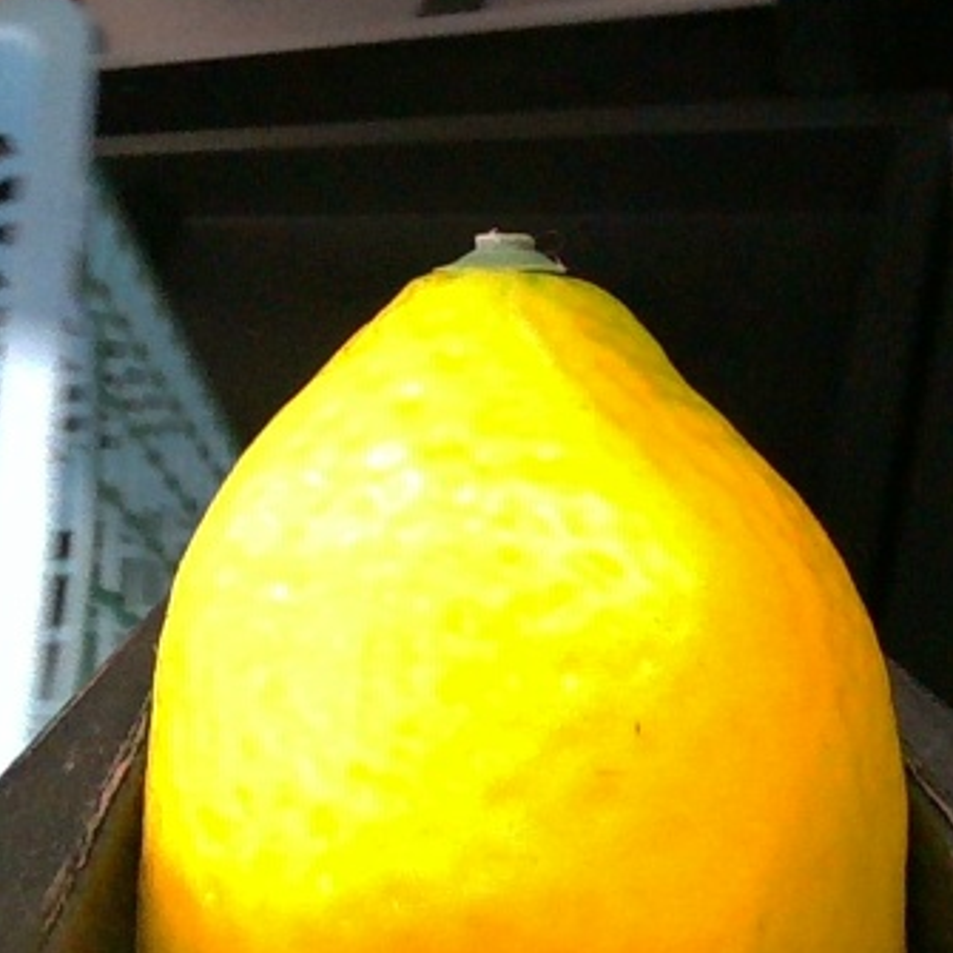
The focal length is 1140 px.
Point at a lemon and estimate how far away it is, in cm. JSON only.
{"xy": [524, 749], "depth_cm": 6.2}
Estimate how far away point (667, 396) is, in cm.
7.7
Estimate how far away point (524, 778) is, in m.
0.061
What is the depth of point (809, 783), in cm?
6.5
